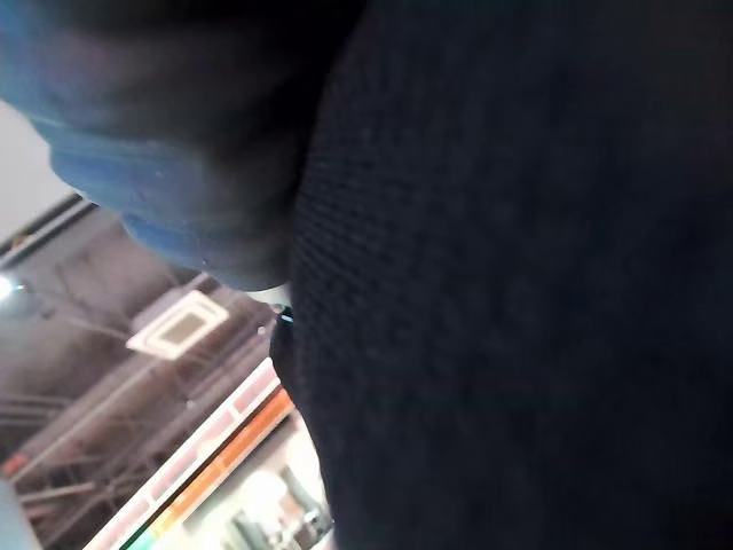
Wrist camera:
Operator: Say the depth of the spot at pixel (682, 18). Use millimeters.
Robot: Roughly 34 millimeters.
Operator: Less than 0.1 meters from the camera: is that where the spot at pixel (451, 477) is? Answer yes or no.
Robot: Yes
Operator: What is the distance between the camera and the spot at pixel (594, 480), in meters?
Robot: Approximately 0.038 meters.
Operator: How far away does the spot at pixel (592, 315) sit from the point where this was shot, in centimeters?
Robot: The depth is 4.0 centimeters.
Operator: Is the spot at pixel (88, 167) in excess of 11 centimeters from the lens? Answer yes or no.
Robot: No
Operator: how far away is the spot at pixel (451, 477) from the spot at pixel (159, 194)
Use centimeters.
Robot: My estimate is 7.2 centimeters.
